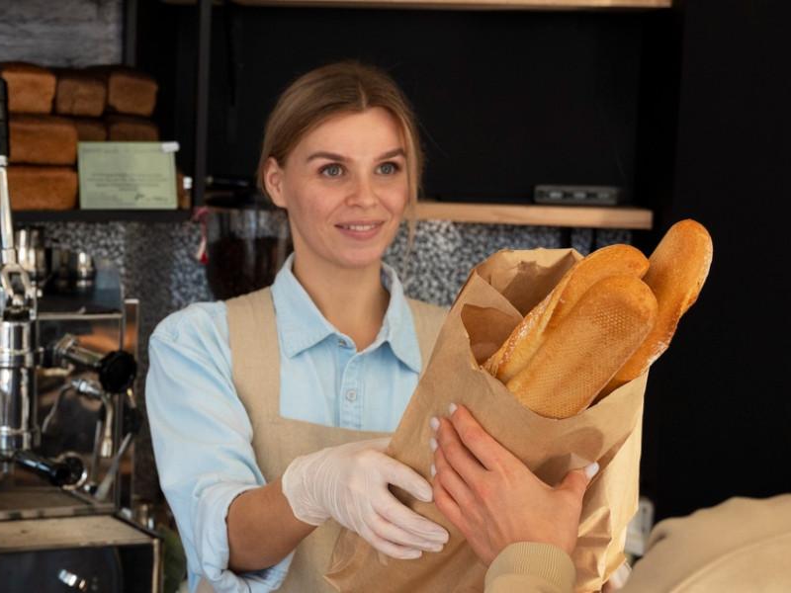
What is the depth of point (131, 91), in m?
2.467
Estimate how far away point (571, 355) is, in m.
1.122
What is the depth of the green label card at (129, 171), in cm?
242.2
